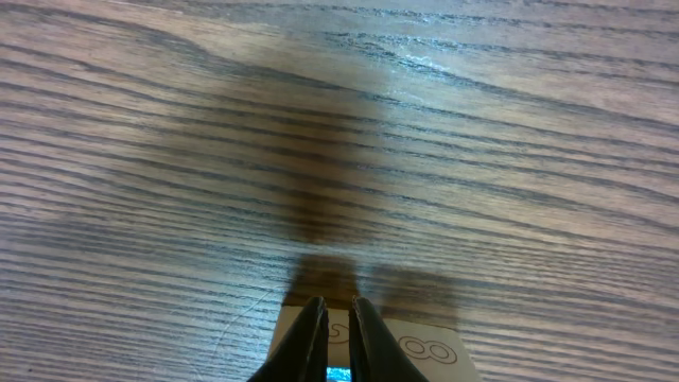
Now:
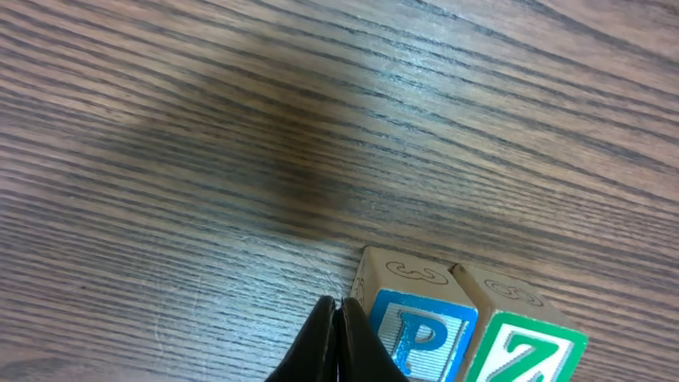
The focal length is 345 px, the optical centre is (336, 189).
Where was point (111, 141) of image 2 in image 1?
[36, 237]
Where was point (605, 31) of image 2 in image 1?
[491, 82]
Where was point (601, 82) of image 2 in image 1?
[496, 131]
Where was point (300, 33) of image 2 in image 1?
[191, 121]
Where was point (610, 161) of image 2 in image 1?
[520, 206]
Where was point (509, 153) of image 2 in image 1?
[414, 209]
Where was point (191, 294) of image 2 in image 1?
[132, 367]
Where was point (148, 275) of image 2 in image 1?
[88, 353]
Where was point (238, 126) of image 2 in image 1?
[148, 212]
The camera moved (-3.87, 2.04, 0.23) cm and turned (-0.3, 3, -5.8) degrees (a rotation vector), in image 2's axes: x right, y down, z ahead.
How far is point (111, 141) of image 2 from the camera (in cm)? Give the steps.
Same point in image 1: (36, 237)
Lens distortion: small
Without the rotation = (36, 237) rotated by (0.3, -3, 5.8) degrees = (-1, 204)
Disparity in x = -1 - 111 = -112 px
Pixels from centre = -1 - 336 = -337 px
Depth = (focal length · move right - pixels from centre · move ahead) / disparity = (345 · (-3.87) - (-337) · 0.23) / (-112) = (-1335.15 - (-77.51)) / (-112) = -1257.64 / (-112) = 11.2 cm
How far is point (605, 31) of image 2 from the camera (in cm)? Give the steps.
Same point in image 1: (491, 82)
Lens distortion: small
Without the rotation = (491, 82) rotated by (0.3, -3, 5.8) degrees = (480, 97)
Disparity in x = 480 - 605 = -125 px
Pixels from centre = 480 - 336 = 144 px
Depth = (focal length · move right - pixels from centre · move ahead) / disparity = (345 · (-3.87) - 144 · 0.23) / (-125) = (-1335.15 - 33.12) / (-125) = -1368.27 / (-125) = 10.9 cm
